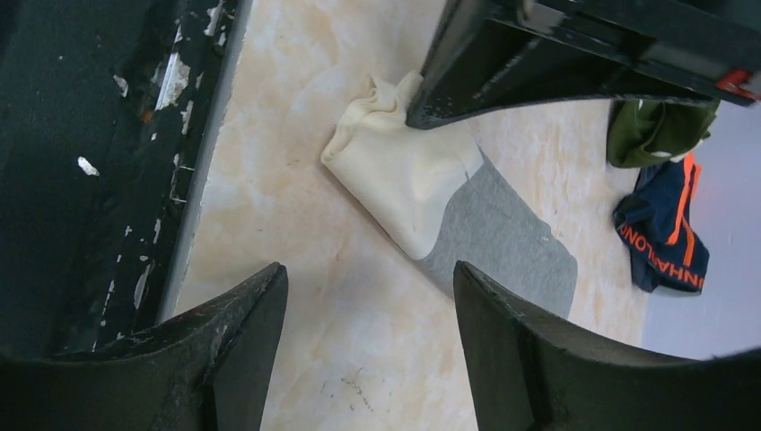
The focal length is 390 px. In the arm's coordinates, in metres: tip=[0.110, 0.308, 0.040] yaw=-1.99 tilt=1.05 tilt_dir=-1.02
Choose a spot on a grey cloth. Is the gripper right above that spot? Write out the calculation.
Grey cloth: pixel (495, 235)
Where the gripper would land: (321, 260)
Gap right in the picture ≈ 0.135 m
Gap up in the picture ≈ 0.002 m
Picture right, in the arm's axes = (cos(yaw), sin(yaw)) = (cos(-1.99), sin(-1.99)) = (-0.407, -0.913)
Picture up, in the arm's axes = (-sin(yaw), cos(yaw)) = (0.913, -0.407)
Move = gap right × picture right + gap up × picture up = 0.135 × (-0.407, -0.913) + 0.002 × (0.913, -0.407) = (-0.053, -0.124) m
Goal = tip + move = (0.110, 0.308) + (-0.053, -0.124) = (0.057, 0.184) m
Length of the move = √((-0.053)² + (-0.124)²) = 0.135 m
Lined up (within 0.02 m)? 0.135 ≥ 0.02, so no
